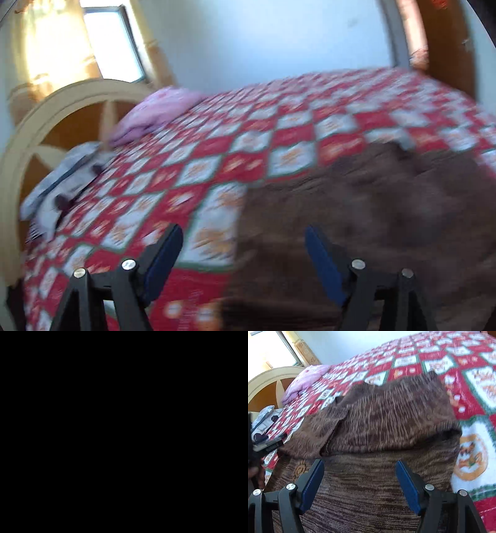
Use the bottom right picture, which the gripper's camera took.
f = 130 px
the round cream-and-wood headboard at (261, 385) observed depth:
0.91m
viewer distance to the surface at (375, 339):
1.62m
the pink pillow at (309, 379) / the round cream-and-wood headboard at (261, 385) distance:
0.60m
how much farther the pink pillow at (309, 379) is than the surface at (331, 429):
0.83m
